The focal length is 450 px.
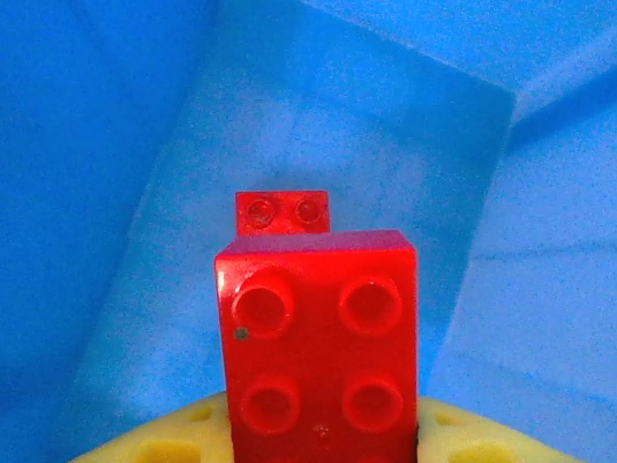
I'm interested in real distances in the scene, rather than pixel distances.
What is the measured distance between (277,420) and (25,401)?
92 millimetres

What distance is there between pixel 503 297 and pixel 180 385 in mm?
117

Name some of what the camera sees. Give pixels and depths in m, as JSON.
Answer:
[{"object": "red brick", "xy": [321, 365], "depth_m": 0.069}]

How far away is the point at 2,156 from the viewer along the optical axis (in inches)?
3.21

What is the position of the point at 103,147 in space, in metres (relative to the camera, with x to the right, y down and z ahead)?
(-0.053, -0.022, 0.119)

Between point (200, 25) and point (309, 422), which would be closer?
point (309, 422)

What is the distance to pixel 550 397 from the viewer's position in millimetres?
113

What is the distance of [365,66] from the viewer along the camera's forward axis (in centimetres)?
18.2

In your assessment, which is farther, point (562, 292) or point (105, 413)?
point (105, 413)

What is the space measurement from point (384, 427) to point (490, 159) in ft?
0.480

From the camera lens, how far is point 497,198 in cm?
17.8

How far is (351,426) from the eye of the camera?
70 millimetres

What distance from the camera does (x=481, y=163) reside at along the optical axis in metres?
0.186

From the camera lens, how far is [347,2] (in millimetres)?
172

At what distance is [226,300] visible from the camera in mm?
68

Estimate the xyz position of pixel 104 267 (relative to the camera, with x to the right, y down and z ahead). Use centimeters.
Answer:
(-6.7, 1.2, 14.9)

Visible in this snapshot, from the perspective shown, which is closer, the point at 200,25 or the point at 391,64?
the point at 200,25

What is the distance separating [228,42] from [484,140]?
4.30 inches
